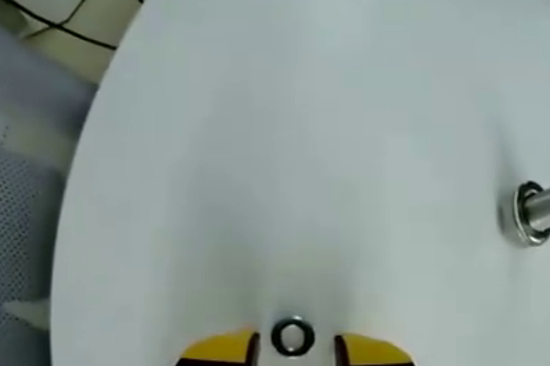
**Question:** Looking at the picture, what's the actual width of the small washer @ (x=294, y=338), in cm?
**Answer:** 2.0 cm

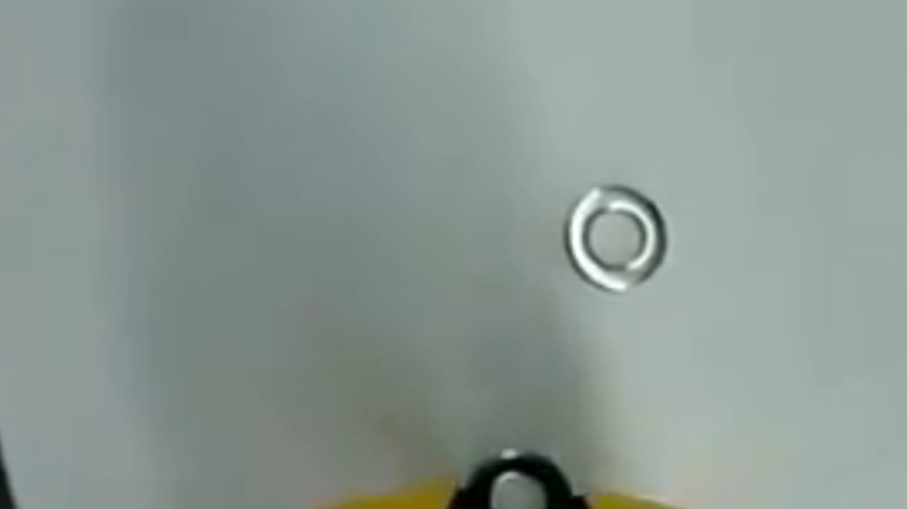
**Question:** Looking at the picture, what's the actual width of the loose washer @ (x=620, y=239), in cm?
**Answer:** 2.0 cm

